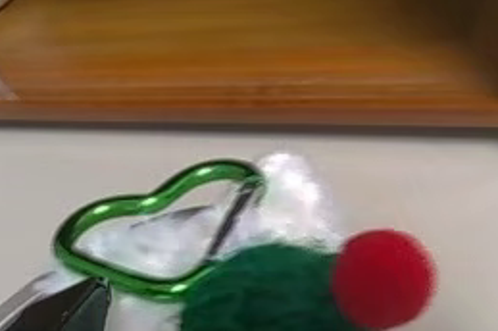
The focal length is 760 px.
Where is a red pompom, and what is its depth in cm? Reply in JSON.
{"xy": [383, 270], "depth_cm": 11.6}
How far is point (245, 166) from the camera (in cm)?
13.9
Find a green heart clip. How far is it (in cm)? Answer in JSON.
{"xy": [222, 170], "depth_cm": 14.1}
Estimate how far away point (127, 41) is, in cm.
29.9
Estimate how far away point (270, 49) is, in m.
0.26
